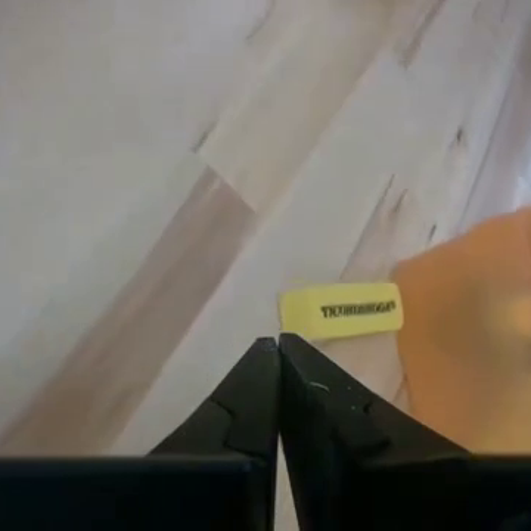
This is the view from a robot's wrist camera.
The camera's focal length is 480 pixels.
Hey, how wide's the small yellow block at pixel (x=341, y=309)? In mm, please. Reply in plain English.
For the small yellow block at pixel (x=341, y=309), the width is 23 mm.
